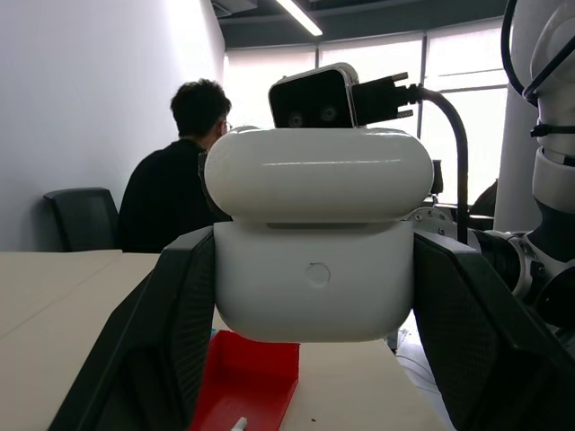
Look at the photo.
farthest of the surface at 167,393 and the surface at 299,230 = surface at 299,230
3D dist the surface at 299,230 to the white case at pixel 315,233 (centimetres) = 0.4
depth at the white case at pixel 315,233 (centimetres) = 8.8
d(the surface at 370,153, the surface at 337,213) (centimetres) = 1.5
